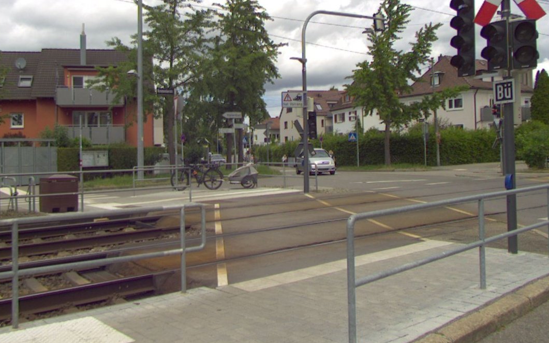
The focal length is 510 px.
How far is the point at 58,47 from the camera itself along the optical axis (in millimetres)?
39913

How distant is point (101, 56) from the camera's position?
1574 inches

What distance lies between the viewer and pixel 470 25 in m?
7.42

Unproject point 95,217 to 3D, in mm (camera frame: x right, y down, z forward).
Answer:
(-4002, 1001, 11164)

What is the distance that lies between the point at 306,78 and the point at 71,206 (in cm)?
909

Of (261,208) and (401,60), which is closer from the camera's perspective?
(261,208)

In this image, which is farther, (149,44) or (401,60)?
(401,60)

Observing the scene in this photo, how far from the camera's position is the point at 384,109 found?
3727cm

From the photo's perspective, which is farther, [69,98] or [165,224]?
[69,98]

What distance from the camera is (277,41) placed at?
3261cm

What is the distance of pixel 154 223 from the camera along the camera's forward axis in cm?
1152

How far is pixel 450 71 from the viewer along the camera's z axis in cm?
5824

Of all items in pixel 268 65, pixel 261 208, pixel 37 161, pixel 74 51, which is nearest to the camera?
pixel 261 208

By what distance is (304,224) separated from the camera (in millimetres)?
9876

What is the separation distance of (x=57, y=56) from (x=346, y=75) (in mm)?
22686

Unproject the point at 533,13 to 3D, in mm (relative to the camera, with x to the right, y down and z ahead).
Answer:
(3259, -1951, 6982)

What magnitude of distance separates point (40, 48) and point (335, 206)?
34.6m

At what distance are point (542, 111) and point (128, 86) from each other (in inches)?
1726

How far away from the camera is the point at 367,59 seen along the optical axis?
1418 inches

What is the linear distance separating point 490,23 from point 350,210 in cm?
547

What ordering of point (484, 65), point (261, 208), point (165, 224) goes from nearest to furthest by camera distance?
point (165, 224) → point (261, 208) → point (484, 65)

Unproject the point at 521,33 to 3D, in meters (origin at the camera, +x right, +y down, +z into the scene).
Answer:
(3.13, -1.71, 7.00)

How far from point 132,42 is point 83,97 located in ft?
28.4
